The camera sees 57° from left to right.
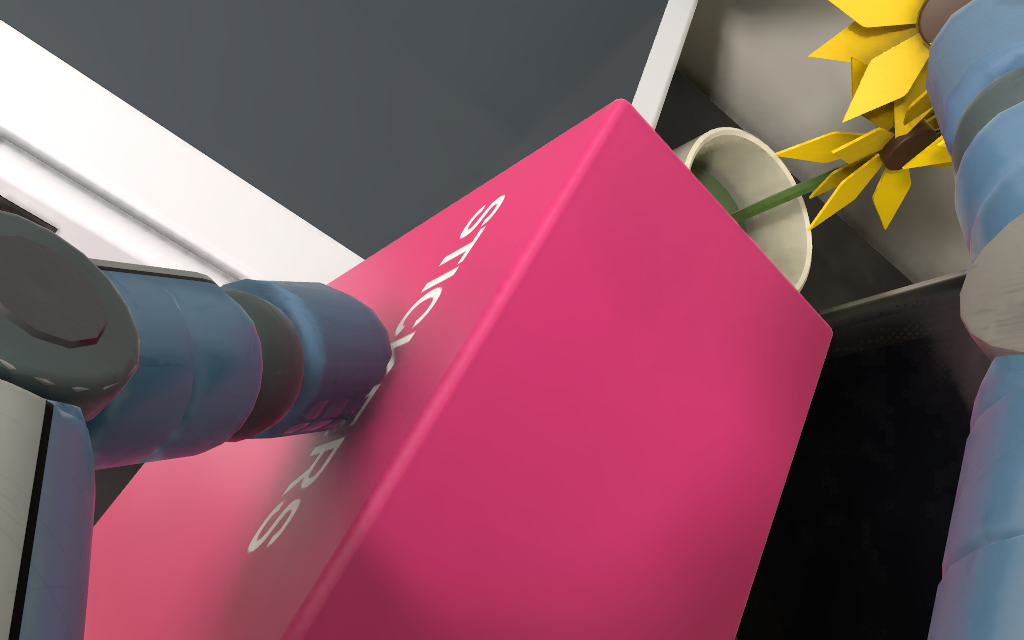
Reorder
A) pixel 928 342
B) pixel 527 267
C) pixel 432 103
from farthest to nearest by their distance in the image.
1. pixel 928 342
2. pixel 432 103
3. pixel 527 267

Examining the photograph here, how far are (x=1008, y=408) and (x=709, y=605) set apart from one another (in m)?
0.073

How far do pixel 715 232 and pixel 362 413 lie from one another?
0.213 feet

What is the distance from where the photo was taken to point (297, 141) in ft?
1.125

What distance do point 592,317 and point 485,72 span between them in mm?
290

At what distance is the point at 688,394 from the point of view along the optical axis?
0.141m

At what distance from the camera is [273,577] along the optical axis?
11.2 centimetres

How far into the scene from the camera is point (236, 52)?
33.7 centimetres

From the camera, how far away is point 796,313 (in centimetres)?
16.3

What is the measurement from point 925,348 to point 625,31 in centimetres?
20.4

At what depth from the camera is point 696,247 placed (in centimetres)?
15.1

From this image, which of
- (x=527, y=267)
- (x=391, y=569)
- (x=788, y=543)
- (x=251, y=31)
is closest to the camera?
(x=391, y=569)

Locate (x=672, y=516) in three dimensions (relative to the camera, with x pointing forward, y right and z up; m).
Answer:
(0.133, 0.023, -0.028)

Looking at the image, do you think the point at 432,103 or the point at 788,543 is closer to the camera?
the point at 432,103

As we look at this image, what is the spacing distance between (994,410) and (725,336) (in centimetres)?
8.0

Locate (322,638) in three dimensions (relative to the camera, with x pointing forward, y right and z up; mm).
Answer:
(99, -20, -33)

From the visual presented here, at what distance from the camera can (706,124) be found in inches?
27.80

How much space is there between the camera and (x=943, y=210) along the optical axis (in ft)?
2.479

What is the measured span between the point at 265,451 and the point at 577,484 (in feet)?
0.198

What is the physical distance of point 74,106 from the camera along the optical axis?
300 millimetres

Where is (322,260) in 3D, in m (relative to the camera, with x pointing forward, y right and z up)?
(0.338, -0.068, 0.021)

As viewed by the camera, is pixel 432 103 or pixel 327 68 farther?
pixel 432 103

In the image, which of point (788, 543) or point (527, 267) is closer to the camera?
point (527, 267)
